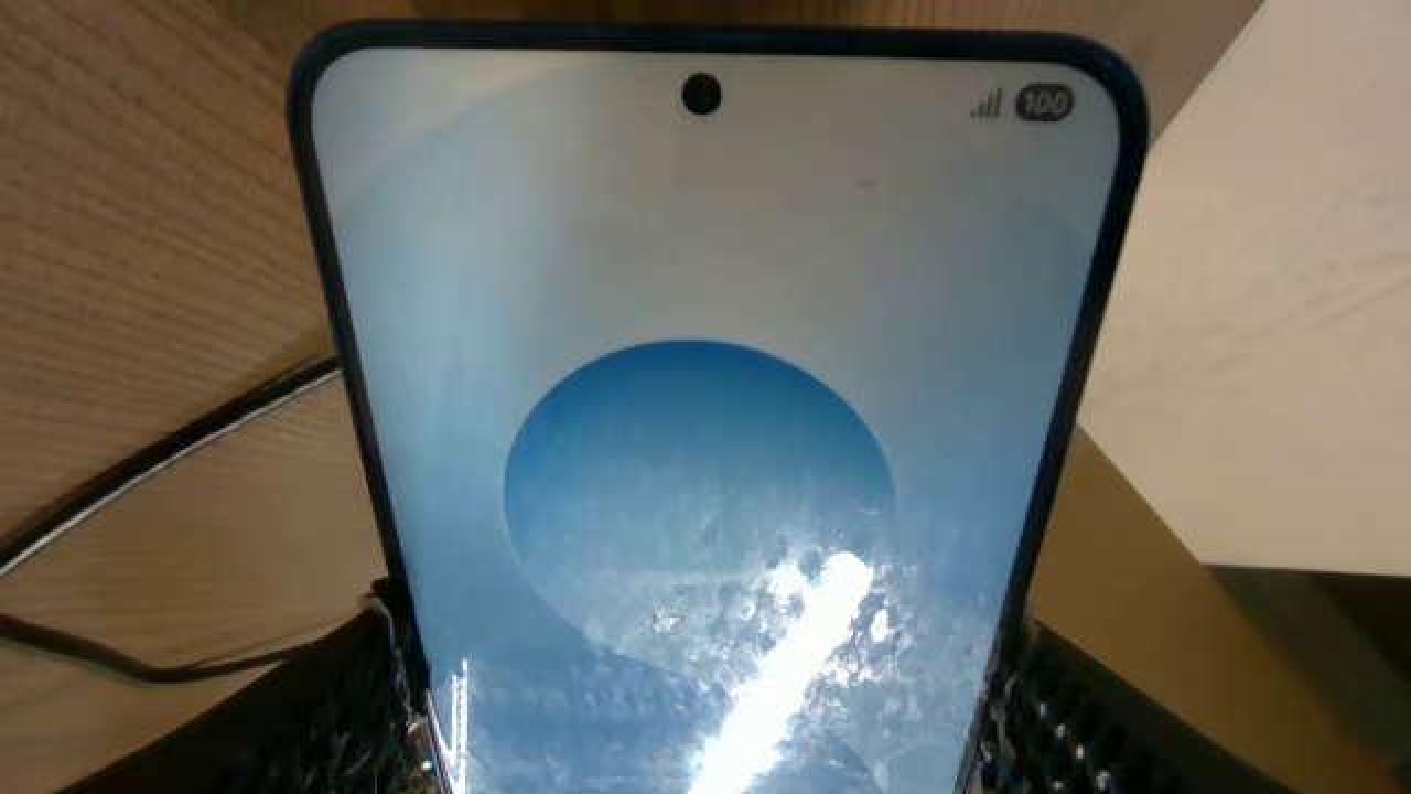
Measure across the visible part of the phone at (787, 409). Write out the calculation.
Actual span: about 7.8 cm
Opposite edges: (353, 406), (1074, 412)
Span in the image = sqrt((1074 - 353)^2 + (412 - 406)^2) = 721 px
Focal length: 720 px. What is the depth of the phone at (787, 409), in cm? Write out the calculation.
Depth = focal length * actual span / span in the image = 720 * 7.8 / 721 = 7.8 cm
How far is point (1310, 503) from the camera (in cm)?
59.8
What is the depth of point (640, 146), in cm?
6.7
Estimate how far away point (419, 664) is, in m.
0.092
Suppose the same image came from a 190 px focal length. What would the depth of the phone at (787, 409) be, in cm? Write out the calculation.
Depth = focal length * actual span / span in the image = 190 * 7.8 / 721 = 2.1 cm
